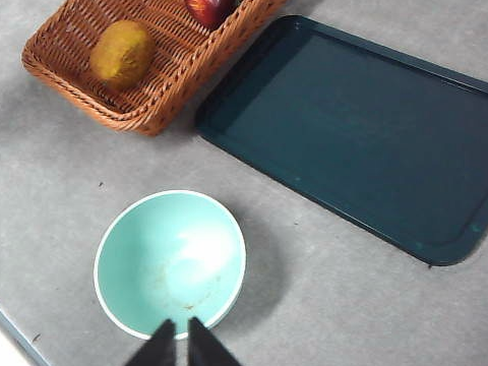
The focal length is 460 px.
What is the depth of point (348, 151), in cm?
39.6
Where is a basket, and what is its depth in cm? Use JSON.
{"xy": [168, 92], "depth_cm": 40.6}
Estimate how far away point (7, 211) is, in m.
0.481
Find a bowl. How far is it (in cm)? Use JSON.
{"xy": [170, 259], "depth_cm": 40.6}
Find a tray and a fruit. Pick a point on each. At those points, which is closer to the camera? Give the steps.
Tray: pixel (380, 133), depth ≈ 39.4 cm
Fruit: pixel (123, 52), depth ≈ 45.4 cm
Comparison: 39.4 < 45.4
Answer: tray
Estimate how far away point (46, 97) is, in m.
0.537
